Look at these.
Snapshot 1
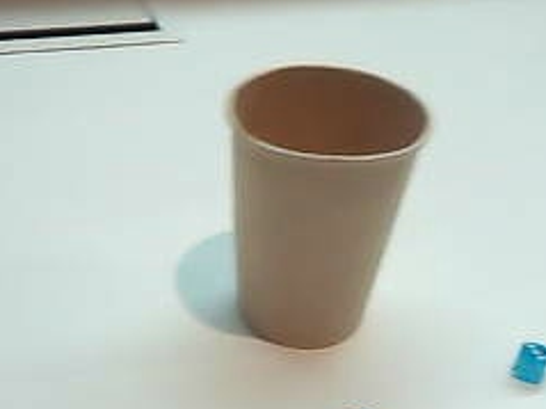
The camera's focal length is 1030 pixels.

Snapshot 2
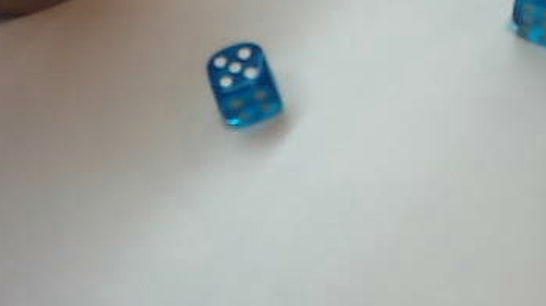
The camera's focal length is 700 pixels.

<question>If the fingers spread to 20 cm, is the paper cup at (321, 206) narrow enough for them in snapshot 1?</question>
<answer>yes</answer>
